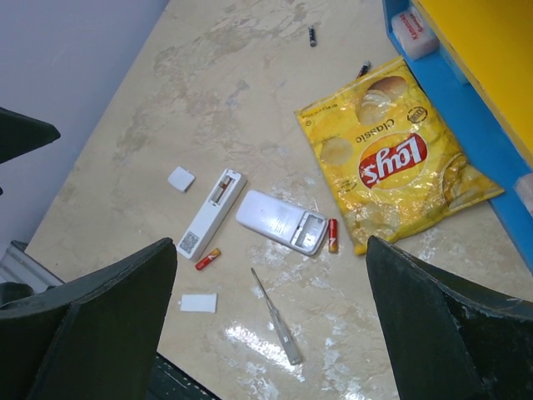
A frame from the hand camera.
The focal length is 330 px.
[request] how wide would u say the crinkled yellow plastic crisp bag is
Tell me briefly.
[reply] Around 157 mm across.
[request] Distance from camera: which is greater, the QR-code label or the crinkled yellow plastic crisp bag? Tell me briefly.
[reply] The QR-code label is further away.
